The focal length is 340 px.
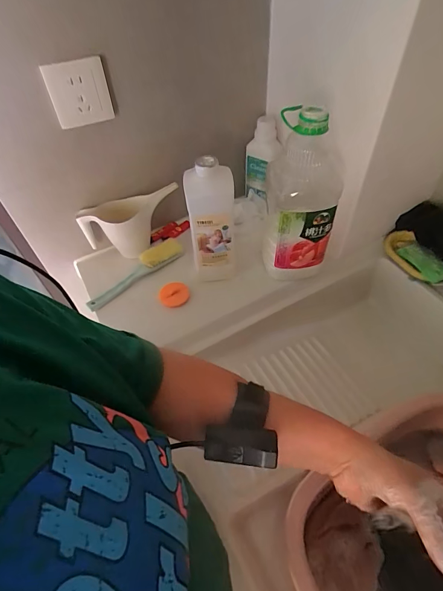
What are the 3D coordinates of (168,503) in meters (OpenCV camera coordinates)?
(-0.036, 0.143, 0.232)

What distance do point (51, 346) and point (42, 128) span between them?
44.9 centimetres

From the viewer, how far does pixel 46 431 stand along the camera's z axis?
0.192m

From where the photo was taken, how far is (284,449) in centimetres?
35.3

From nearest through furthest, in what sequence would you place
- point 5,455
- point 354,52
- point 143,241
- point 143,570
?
point 5,455 → point 143,570 → point 354,52 → point 143,241

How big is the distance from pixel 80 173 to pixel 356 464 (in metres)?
0.614

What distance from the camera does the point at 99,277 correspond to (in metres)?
0.731

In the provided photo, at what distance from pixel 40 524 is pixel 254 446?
194 mm

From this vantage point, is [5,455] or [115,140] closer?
[5,455]

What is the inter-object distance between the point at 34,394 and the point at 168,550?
0.429 ft

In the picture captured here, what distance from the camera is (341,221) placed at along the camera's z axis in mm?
598

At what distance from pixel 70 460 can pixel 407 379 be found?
2.330ft

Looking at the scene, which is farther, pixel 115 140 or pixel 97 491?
pixel 115 140

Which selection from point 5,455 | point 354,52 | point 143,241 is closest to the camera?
point 5,455

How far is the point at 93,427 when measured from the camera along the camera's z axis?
224 millimetres

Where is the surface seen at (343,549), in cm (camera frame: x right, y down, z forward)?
(15.7, 32.8, 43.5)

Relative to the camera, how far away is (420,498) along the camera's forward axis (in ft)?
0.991

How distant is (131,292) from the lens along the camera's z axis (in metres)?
0.653

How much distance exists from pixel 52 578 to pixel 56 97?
1.934 feet

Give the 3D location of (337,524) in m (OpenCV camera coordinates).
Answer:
(0.156, 0.307, 0.451)

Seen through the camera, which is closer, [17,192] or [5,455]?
[5,455]

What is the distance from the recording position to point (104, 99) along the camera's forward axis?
528mm

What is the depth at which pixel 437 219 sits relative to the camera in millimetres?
640
